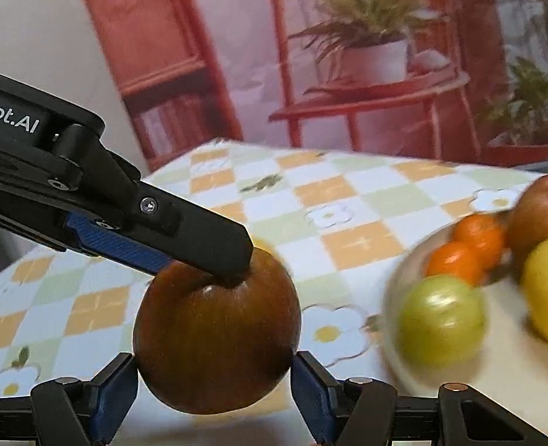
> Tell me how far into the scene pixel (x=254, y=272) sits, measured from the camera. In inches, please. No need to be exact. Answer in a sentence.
In camera coordinates, pixel (x=254, y=272) has a depth of 5 in.
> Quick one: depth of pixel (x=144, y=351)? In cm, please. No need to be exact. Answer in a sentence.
Pixel (x=144, y=351) lies at roughly 13 cm from the camera.
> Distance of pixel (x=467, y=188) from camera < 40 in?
Yes
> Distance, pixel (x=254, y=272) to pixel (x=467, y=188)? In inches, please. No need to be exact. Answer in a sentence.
The distance separating pixel (x=254, y=272) and pixel (x=467, y=188) is roughly 12 in.
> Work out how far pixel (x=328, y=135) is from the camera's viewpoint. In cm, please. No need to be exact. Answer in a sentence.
Measured from the camera, pixel (x=328, y=135) is 90 cm away.
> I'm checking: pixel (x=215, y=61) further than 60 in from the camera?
No
